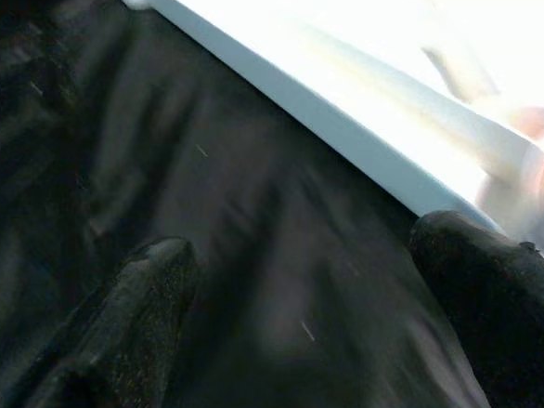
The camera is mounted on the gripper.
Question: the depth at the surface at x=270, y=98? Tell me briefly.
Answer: The depth is 0.261 m.

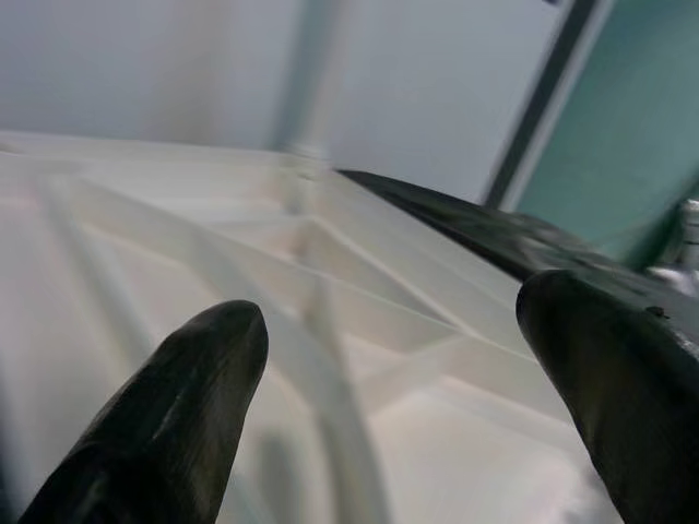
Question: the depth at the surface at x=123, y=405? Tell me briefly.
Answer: The depth is 0.060 m.

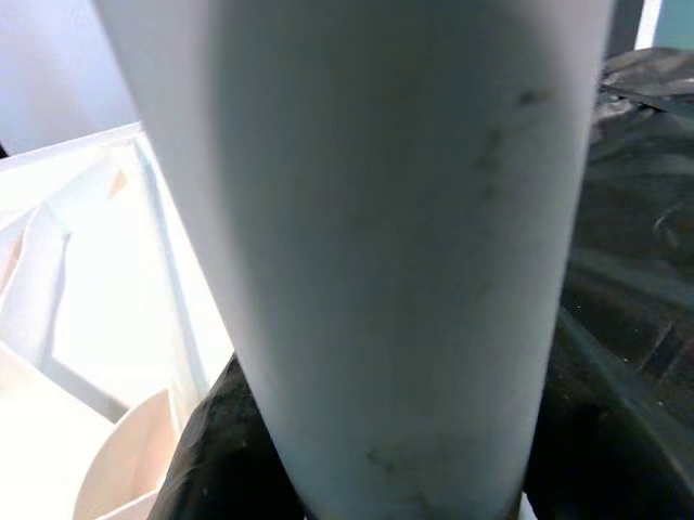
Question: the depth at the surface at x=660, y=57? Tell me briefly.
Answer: The depth is 0.491 m.

